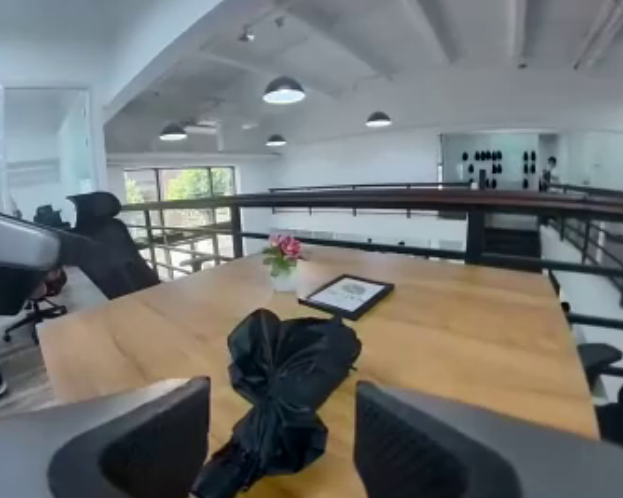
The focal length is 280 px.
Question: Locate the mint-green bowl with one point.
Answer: There isn't a mint-green bowl in this view.

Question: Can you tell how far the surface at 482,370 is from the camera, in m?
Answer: around 0.38 m

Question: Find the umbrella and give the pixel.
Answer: 278,396

